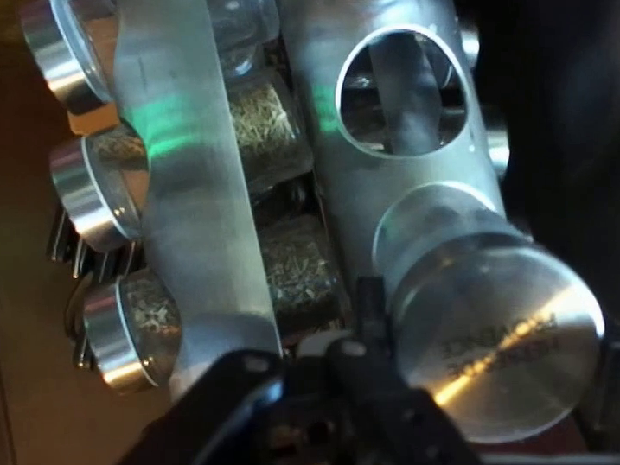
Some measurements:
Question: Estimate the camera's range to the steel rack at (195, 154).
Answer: The camera is 183 millimetres from the steel rack at (195, 154).

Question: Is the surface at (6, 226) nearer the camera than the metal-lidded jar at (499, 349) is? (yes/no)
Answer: No.

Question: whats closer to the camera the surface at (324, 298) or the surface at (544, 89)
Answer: The surface at (324, 298) sits closer.

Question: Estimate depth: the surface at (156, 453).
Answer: The depth is 95 millimetres.

